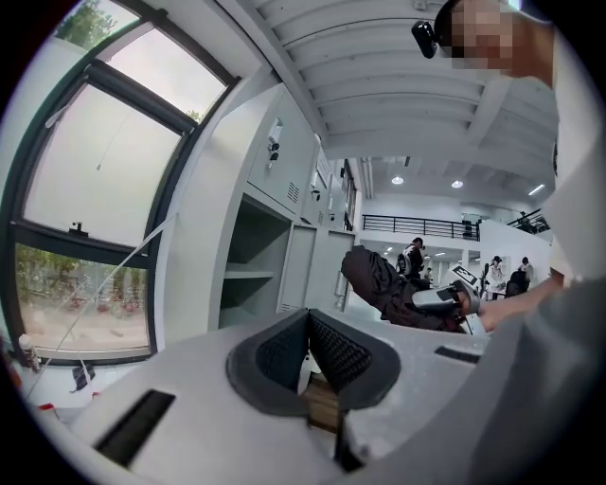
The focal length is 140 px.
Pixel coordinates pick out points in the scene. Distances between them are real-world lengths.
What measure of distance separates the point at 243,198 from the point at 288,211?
186 millimetres

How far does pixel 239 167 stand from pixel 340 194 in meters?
0.94

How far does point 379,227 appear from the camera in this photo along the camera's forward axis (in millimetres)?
5963

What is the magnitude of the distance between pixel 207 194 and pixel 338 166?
2.72 meters

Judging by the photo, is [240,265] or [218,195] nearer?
[218,195]

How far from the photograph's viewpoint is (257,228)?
0.64 metres

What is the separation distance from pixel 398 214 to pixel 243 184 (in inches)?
269.83

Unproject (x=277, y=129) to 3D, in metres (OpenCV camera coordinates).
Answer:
(-0.088, -0.364, 0.393)

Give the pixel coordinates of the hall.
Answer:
[415, 255]

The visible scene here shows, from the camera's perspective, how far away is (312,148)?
24.08 inches

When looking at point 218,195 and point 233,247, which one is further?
point 233,247

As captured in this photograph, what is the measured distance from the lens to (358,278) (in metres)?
0.24

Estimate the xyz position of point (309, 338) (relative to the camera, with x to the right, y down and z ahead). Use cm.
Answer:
(0.3, 7.7, 9.9)

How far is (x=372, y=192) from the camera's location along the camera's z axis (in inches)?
232.98

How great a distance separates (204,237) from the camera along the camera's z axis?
0.32 m

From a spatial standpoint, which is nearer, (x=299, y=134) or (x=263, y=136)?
(x=263, y=136)

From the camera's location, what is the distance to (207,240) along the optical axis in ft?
1.02

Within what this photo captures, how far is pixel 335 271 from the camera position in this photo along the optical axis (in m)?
0.51
